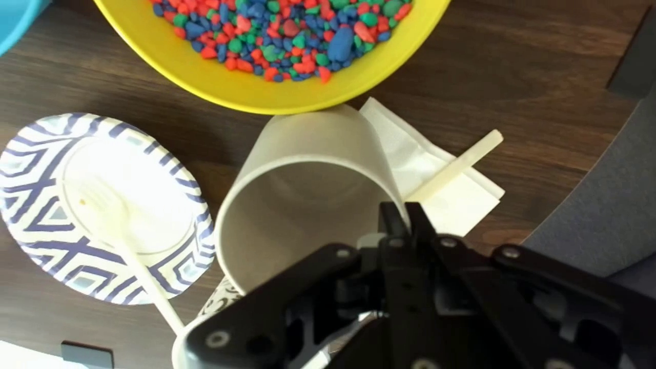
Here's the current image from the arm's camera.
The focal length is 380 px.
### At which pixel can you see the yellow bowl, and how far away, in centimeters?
(277, 95), 21.1 cm

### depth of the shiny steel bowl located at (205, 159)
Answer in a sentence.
I don't see any shiny steel bowl in this image.

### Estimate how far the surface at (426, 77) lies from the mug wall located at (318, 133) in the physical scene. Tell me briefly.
~11.3 cm

